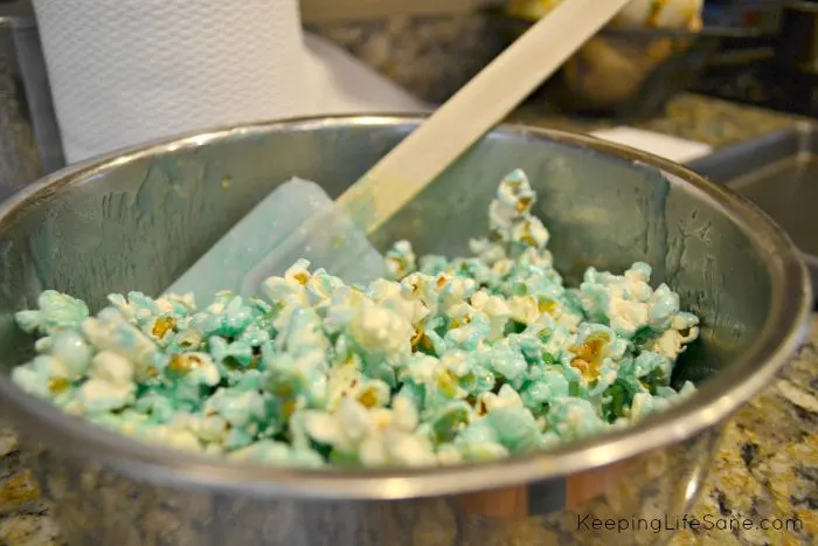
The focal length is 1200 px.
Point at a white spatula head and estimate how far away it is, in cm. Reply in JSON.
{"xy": [283, 246], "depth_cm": 41.7}
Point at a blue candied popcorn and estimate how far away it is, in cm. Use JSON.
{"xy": [373, 358], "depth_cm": 33.0}
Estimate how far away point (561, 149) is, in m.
0.426
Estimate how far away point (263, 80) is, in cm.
46.1
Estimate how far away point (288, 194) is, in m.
0.426
